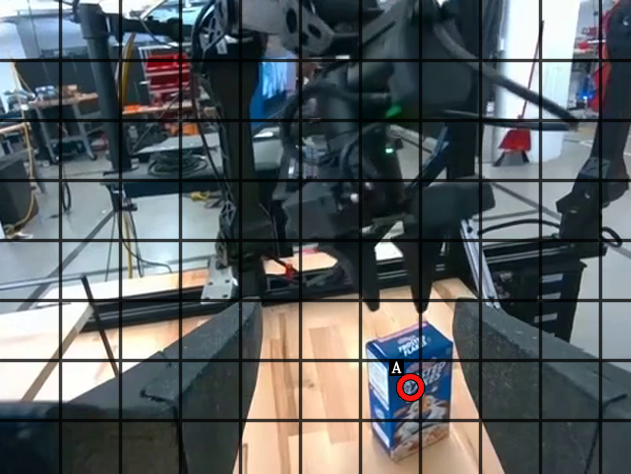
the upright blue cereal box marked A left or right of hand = right
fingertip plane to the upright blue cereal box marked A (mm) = 226
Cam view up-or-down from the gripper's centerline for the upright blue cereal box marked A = down
